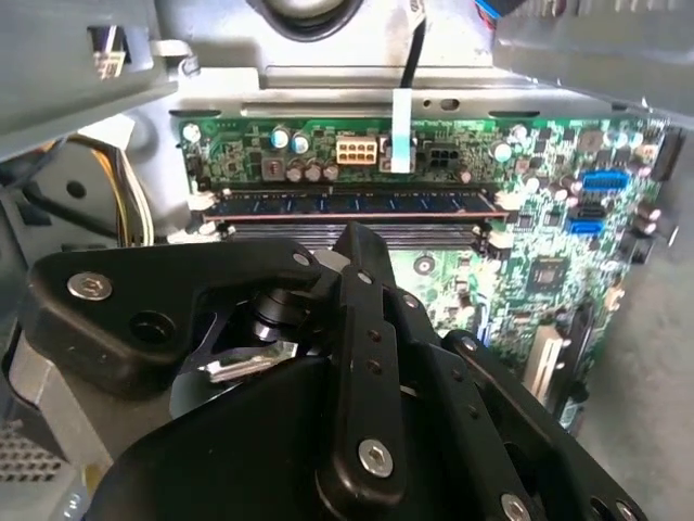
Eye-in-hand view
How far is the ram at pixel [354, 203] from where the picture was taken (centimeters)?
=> approx. 20.0 cm
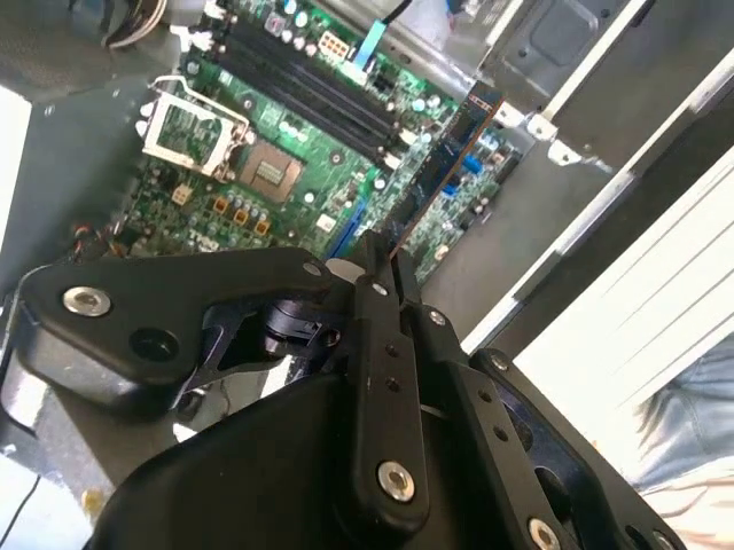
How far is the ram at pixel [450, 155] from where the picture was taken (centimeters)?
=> approx. 14.2 cm
